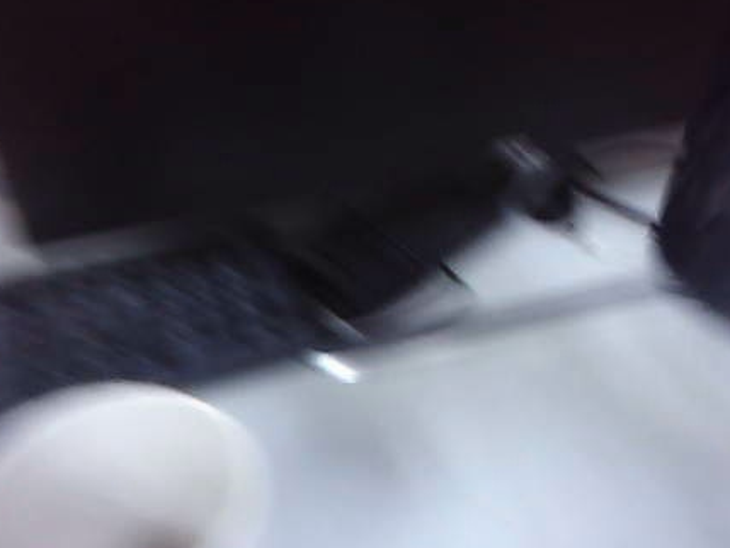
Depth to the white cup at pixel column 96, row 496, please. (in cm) The white cup at pixel column 96, row 496 appears at a camera distance of 26.5 cm.
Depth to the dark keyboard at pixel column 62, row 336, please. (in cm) The dark keyboard at pixel column 62, row 336 appears at a camera distance of 42.7 cm.
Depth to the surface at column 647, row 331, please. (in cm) The surface at column 647, row 331 appears at a camera distance of 45.7 cm.
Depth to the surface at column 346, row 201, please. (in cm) The surface at column 346, row 201 appears at a camera distance of 51.1 cm.
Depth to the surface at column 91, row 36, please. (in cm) The surface at column 91, row 36 appears at a camera distance of 34.5 cm.
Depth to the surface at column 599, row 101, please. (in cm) The surface at column 599, row 101 appears at a camera distance of 44.7 cm.
